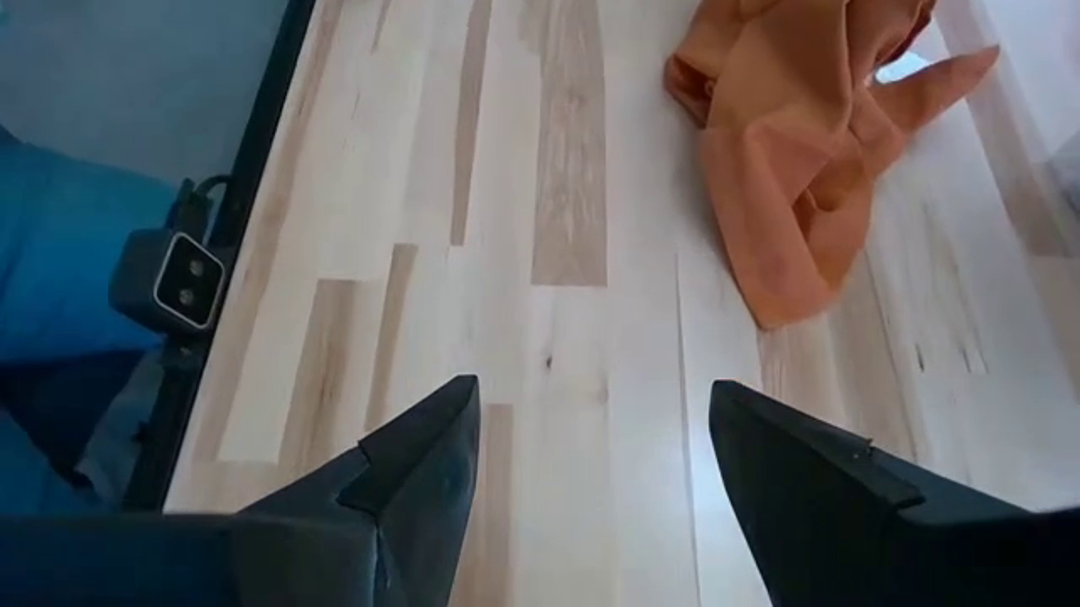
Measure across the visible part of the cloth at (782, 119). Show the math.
Actual size ≈ 16.0 cm
Endpoints: (678, 48), (872, 180)
Apparent size = √((872 - 678)² + (180 - 48)²) = 235 px
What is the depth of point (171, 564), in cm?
3.5
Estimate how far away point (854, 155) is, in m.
0.341
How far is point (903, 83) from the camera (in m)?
0.371
